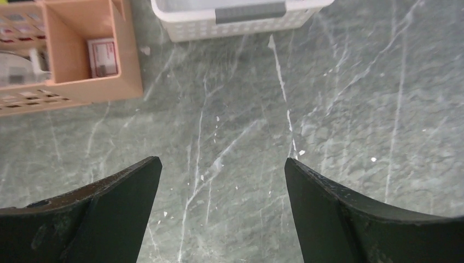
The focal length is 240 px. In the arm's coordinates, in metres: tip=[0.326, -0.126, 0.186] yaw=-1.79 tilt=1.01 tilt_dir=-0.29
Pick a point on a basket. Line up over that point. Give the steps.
Basket: at (195, 19)
Where the gripper would land: (211, 160)
Gap right in the image ≈ -0.024 m
Gap up in the image ≈ 0.148 m
Image right, in the arm's axes = (cos(yaw), sin(yaw)) = (cos(-1.79), sin(-1.79)) = (-0.217, -0.976)
Image up, in the arm's axes = (-sin(yaw), cos(yaw)) = (0.976, -0.217)
Move = gap right × image right + gap up × image up = -0.024 × (-0.217, -0.976) + 0.148 × (0.976, -0.217) = (0.150, -0.009) m
Goal = tip + move = (0.326, -0.126) + (0.150, -0.009) = (0.476, -0.135) m
Length of the move = √(0.150² + (-0.009)²) = 0.150 m
Lined up to begin with (within 0.02 m)? 0.150 ≥ 0.02, so no
